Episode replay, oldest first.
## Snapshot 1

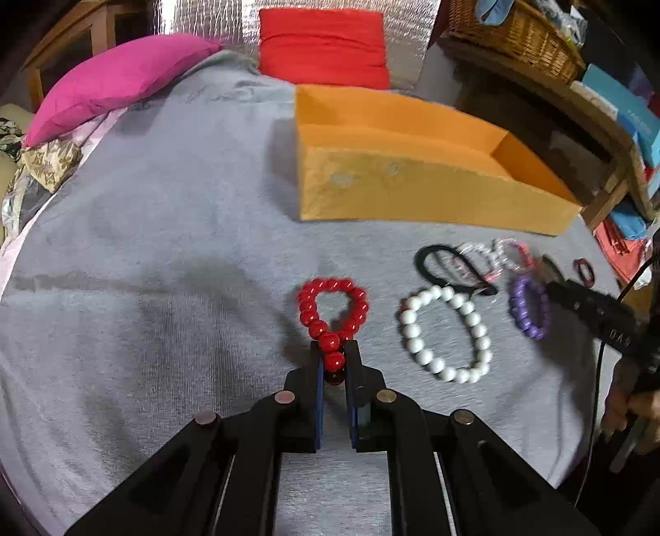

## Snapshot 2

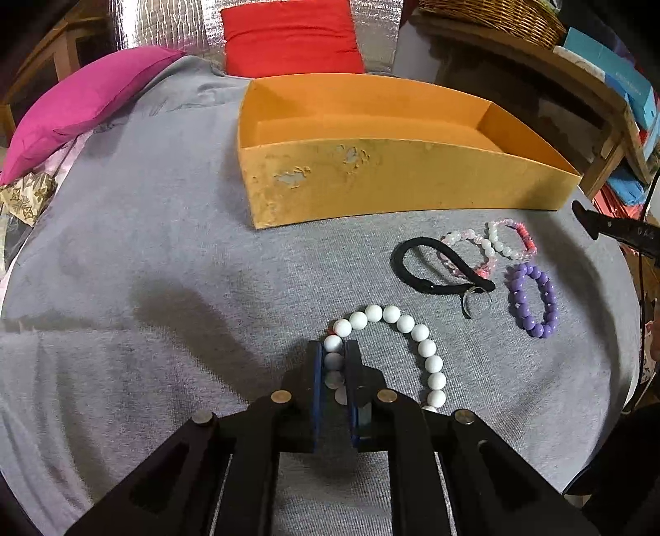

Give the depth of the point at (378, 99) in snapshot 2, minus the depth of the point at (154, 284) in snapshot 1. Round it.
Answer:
12cm
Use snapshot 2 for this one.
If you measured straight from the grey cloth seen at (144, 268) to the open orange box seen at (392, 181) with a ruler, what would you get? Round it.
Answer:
Approx. 19cm
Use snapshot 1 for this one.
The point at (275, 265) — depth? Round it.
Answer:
Approx. 17cm
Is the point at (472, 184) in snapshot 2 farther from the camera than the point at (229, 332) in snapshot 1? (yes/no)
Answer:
Yes
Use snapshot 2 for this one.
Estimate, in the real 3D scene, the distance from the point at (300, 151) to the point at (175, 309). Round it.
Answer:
Approx. 12cm
